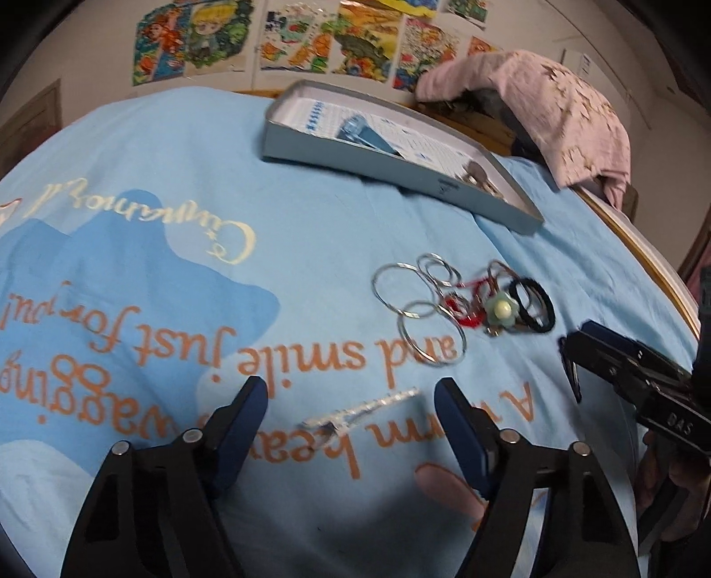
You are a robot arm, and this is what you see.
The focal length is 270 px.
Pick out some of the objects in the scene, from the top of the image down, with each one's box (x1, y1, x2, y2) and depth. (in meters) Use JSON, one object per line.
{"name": "blue plastic object", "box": [336, 115, 401, 157], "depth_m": 0.219}
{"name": "black hair tie", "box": [508, 278, 555, 333], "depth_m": 0.192}
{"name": "silver hair clip", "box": [301, 388, 420, 450], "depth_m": 0.110}

